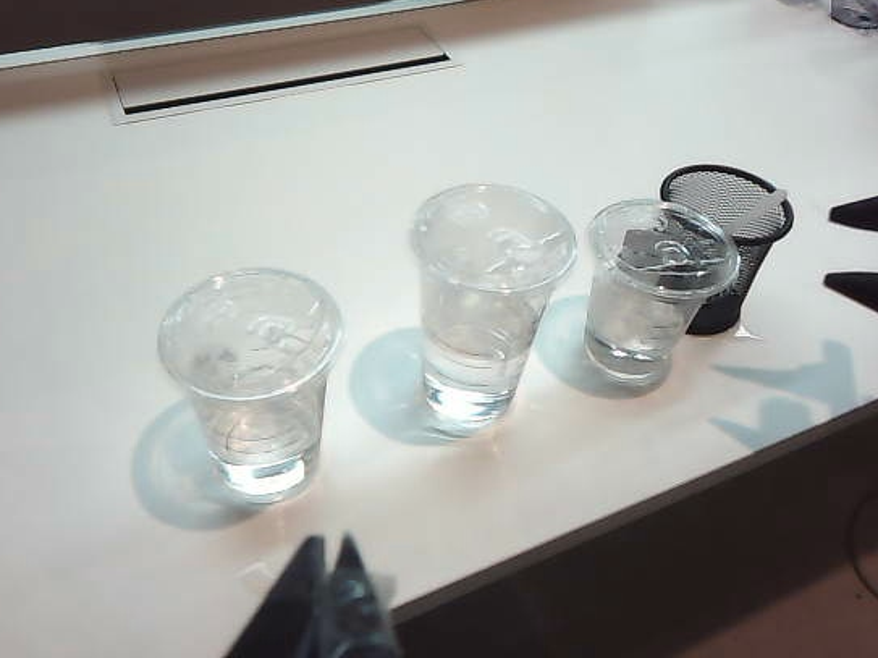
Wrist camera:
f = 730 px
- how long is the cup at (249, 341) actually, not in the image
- Approx. 13.2 cm.
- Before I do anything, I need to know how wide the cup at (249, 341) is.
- Approx. 8.4 cm.
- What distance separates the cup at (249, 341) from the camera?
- Approx. 38.6 cm.
